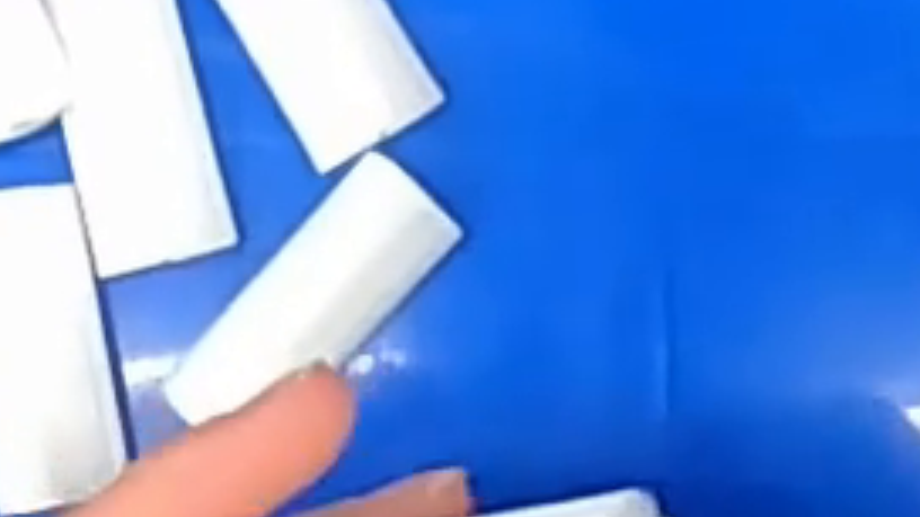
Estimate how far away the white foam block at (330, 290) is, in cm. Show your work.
Endpoints: (410, 175), (187, 425)
True span ≈ 4.8 cm
Span in pixels = √((410 - 187)² + (425 - 175)²) = 335 px
Focal length ≈ 1900 px
Distance = focal length · true span / span in pixels = 1900 · 4.8 / 335 = 27.2 cm
